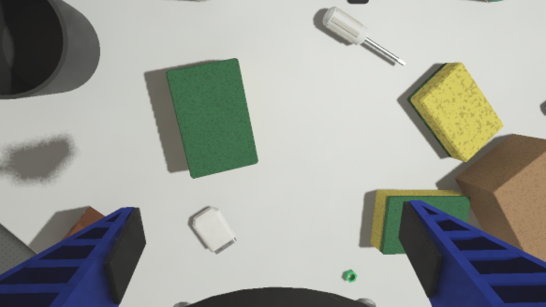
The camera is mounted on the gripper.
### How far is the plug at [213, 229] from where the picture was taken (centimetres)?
41 centimetres.

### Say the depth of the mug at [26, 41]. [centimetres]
35 centimetres.

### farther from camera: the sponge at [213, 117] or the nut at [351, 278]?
The nut.

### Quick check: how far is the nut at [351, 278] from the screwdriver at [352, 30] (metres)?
0.29 metres.

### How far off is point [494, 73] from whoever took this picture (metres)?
0.47 metres.

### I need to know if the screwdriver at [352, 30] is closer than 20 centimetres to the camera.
No.

